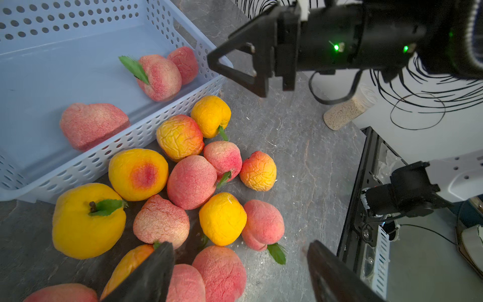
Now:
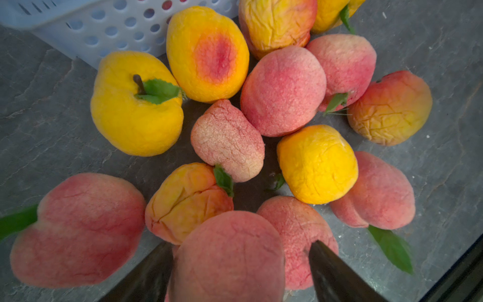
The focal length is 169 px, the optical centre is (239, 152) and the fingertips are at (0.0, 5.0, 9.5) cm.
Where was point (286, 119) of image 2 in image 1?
[196, 197]
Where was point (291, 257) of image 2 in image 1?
[210, 284]
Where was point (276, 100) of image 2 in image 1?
[187, 189]
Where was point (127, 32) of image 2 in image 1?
[79, 173]
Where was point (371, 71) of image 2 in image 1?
[238, 157]
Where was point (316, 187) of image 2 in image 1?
[222, 233]
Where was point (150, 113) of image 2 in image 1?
[101, 222]
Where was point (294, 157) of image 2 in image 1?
[205, 219]
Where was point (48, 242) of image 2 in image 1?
out of view
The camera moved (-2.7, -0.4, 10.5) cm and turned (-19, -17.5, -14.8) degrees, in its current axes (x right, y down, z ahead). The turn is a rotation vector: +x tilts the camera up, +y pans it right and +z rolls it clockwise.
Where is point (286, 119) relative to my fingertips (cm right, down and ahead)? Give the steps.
Same point in image 1: (196, 197)
Lens distortion: small
Corrected for the turn = (196, 197) rotated by (19, 17.5, 14.8) degrees = (246, 134)
Disparity in x = 246 − 286 = -40 px
Pixels from centre = 246 − 239 = 7 px
Depth = (focal length × move right − pixels from centre × move ahead) ÷ disparity = (169 × (-2.7) − 7 × 10.5) ÷ (-40) = (-456.3 − 73.5) ÷ (-40) = -529.8 ÷ (-40) = 13.2 cm
Right of the camera ≈ 3.6 cm
Down from the camera ≈ -2.4 cm
From the fingertips = (right, down, depth) − fingertips = (3.6, -2.4, 13.2) − (0.0, 5.0, 9.5) = (3.6, -7.4, 3.7) cm
Would closing now pinch that exact spot? no
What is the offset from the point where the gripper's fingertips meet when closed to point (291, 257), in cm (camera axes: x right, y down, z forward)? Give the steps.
Same point in image 1: (210, 284)
Lens distortion: small
Corrected for the turn = (210, 284) rotated by (19, 17.5, 14.8) degrees = (242, 205)
Disparity in y = 205 − 257 = -52 px
Pixels from centre = 205 − 152 = 53 px
Depth = (focal length × move down − pixels from centre × move ahead) ÷ disparity = (169 × (-0.4) − 53 × 10.5) ÷ (-52) = (-67.6 − 556.5) ÷ (-52) = -624.1 ÷ (-52) = 12.0 cm
Right of the camera ≈ 3.6 cm
Down from the camera ≈ 7.0 cm
From the fingertips = (right, down, depth) − fingertips = (3.6, 7.0, 12.0) − (0.0, 5.0, 9.5) = (3.6, 2.0, 2.5) cm
Would closing now pinch that exact spot? no
